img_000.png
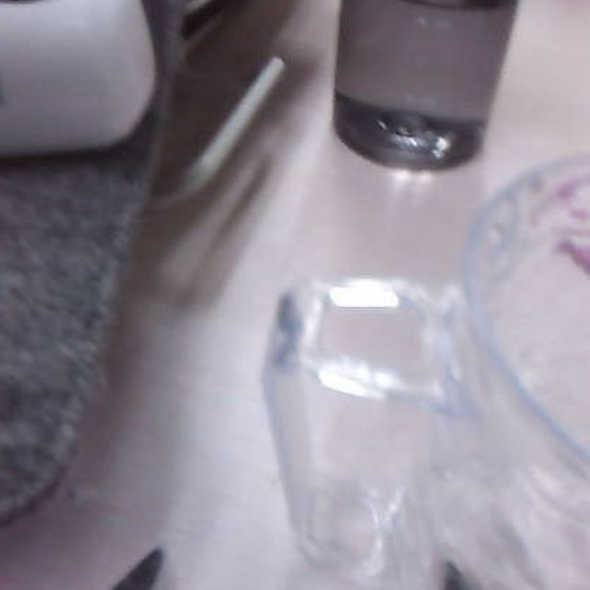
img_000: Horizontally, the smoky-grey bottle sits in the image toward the right.
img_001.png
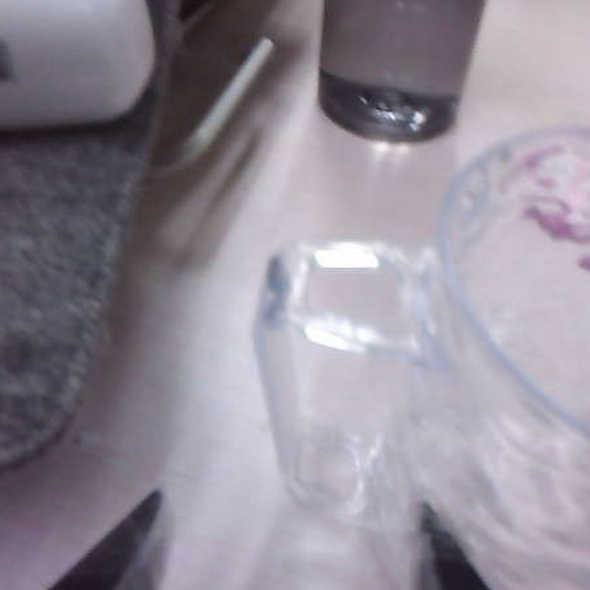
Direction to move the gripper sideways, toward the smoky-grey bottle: right.
